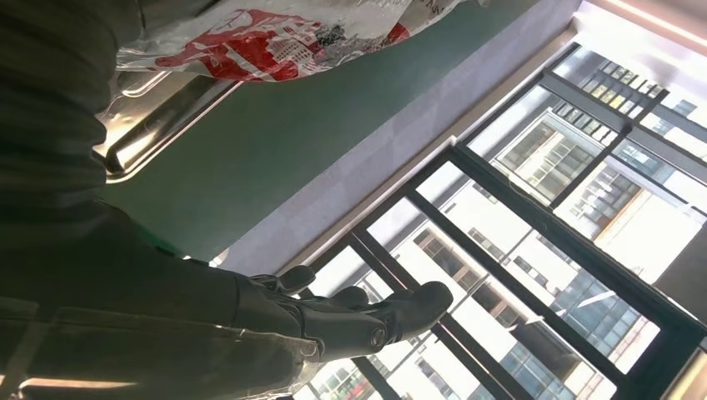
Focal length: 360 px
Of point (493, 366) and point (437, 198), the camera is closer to point (493, 366).
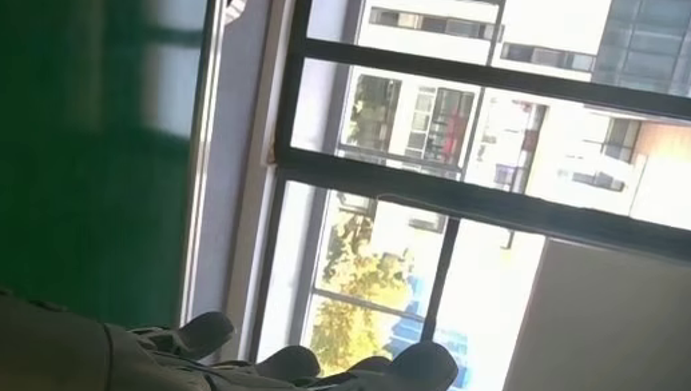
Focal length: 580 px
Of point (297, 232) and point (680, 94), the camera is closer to point (680, 94).
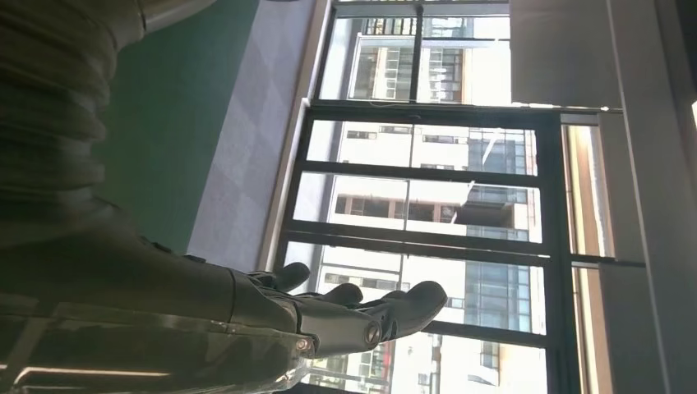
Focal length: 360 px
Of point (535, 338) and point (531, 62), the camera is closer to point (535, 338).
